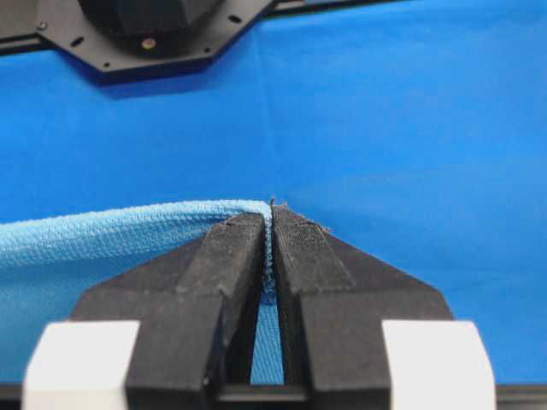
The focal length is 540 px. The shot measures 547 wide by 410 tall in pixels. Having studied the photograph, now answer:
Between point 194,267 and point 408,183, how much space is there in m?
0.299

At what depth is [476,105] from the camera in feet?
1.348

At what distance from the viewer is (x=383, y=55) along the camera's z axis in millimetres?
442

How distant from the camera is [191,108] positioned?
0.428 m

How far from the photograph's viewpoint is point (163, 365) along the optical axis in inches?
2.97

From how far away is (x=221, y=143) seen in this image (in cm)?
40.9

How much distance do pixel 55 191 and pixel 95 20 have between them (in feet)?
0.501

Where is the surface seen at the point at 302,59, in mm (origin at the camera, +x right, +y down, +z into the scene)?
(32, -117, 446)

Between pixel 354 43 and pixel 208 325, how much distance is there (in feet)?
1.329

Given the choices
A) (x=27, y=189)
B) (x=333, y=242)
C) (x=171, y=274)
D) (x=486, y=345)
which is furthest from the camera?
(x=27, y=189)

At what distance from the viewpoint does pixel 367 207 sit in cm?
37.3

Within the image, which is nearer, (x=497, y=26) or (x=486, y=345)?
(x=486, y=345)

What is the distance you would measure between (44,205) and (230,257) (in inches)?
12.40

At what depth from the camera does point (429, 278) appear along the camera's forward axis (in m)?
0.345

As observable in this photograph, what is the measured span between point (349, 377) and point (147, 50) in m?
0.394

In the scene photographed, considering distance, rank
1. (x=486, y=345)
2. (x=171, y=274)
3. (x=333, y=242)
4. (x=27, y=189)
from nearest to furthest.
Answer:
(x=171, y=274) → (x=333, y=242) → (x=486, y=345) → (x=27, y=189)

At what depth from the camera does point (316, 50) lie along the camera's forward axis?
1.473 ft

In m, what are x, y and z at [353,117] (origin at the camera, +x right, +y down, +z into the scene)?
(0.068, -0.064, 0.413)

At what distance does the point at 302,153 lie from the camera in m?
0.399

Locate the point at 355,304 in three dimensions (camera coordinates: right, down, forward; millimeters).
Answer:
(15, 17, 91)

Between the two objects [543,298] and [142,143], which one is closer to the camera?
[543,298]

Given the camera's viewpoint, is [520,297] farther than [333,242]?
Yes

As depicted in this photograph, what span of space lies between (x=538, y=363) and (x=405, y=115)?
0.193 metres
